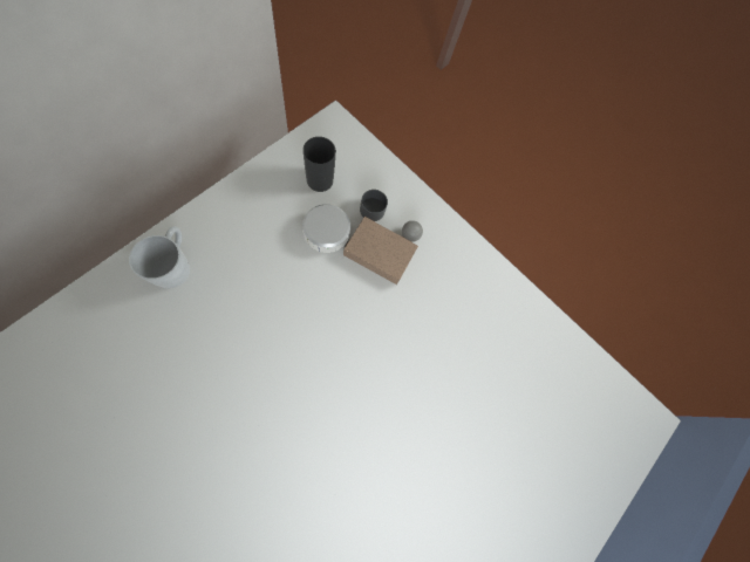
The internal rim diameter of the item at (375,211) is 48 mm.
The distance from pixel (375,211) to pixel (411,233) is 90 mm.
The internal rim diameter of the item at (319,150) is 54 mm.
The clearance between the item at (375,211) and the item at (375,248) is 8 mm.
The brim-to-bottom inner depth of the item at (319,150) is 91 mm.
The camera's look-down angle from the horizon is 71 degrees.
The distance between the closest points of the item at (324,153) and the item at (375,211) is 66 mm.
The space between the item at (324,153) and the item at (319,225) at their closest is 42 mm.
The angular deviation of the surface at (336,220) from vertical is 90 degrees.
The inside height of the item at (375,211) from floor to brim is 30 mm.
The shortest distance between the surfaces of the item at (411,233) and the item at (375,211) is 43 mm.
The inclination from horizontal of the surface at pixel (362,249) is 0 degrees.
